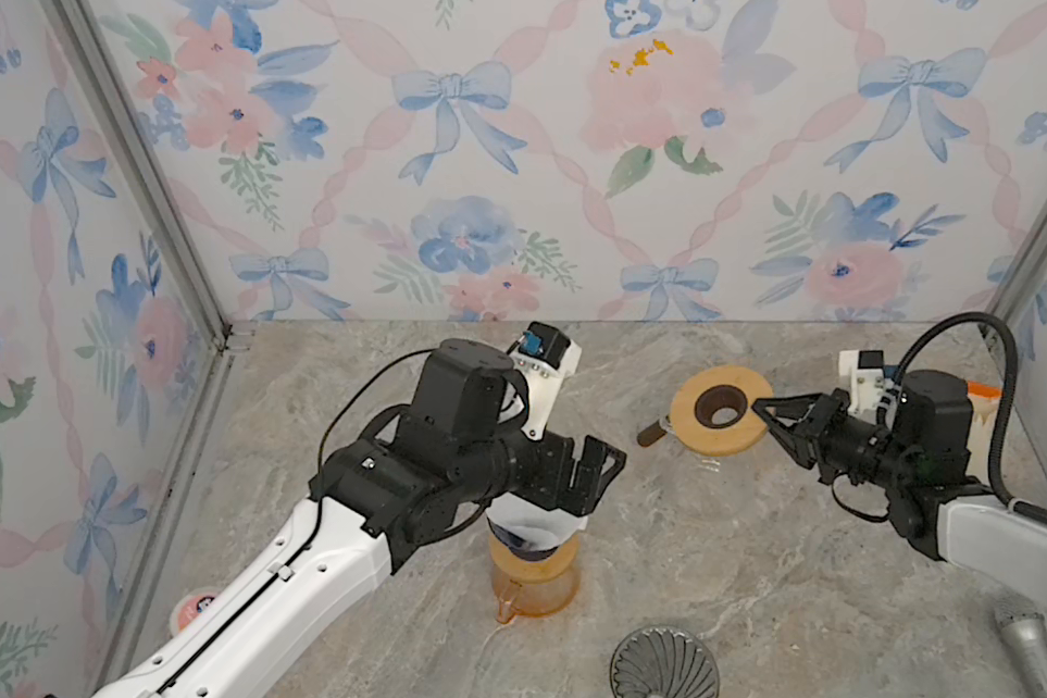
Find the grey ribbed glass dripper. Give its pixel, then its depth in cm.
(664, 677), 85.8 cm
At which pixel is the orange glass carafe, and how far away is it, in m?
(527, 581), 0.870 m
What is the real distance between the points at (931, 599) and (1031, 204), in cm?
56.5
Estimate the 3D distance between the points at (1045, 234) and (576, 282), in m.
0.646
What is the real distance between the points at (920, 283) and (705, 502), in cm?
49.8
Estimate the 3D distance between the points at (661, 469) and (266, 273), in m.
0.641
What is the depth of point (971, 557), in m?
0.683
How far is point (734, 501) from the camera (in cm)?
104.3
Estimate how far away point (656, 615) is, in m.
0.942
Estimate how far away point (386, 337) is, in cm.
121.8
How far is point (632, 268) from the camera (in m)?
1.194
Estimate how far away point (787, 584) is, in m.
0.971
